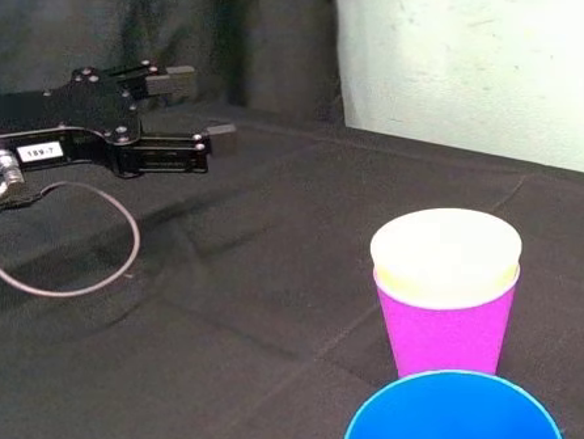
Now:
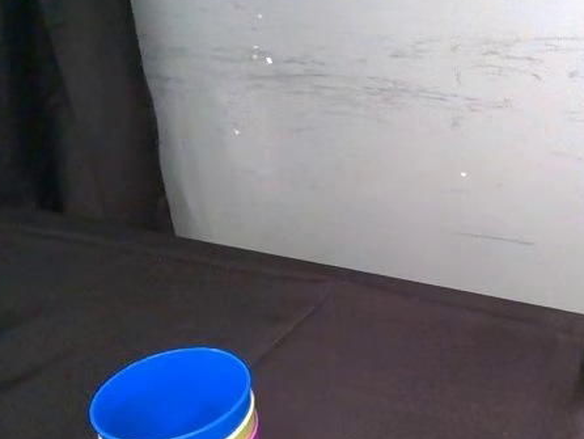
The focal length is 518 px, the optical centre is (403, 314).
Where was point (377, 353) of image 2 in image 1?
[583, 243]
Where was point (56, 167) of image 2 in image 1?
[243, 64]
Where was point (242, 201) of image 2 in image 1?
[409, 104]
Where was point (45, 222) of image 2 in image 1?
[237, 114]
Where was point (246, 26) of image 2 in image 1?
out of view
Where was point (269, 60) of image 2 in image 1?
out of view
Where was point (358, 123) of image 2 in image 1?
[547, 12]
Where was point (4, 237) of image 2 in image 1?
[205, 126]
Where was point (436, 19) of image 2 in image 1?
out of view
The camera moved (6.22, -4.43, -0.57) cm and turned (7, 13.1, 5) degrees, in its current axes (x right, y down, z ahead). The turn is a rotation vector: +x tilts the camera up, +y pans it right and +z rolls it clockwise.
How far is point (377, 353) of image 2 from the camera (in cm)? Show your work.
Match in image 1: (583, 243)
Lens distortion: small
Corrected for the turn = (583, 243) rotated by (-7, -13.1, -5) degrees = (453, 299)
Shift in x = 453 - 377 = 76 px
Pixels from centre = 453 - 403 = 50 px
Depth = (focal length × move right - pixels from centre × move ahead) / shift = (518 × 6.22 - 50 × (-0.57)) / 76 = (3221.96 - (-28.5)) / 76 = 3250.46 / 76 = 42.8 cm
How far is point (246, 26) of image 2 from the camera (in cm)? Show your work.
Match in image 1: out of view, so can't triangulate
Depth by eye ≈ 76.4 cm
